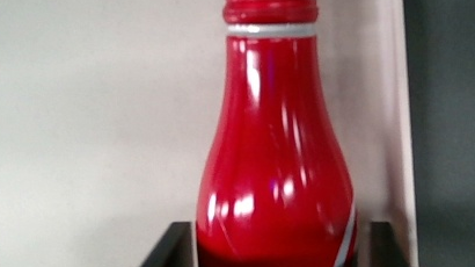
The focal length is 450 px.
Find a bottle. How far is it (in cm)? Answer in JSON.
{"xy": [273, 215], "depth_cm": 13.0}
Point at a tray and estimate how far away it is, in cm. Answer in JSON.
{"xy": [66, 40], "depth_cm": 19.3}
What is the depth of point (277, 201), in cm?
13.0
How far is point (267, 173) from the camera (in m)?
0.13
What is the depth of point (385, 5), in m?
0.17
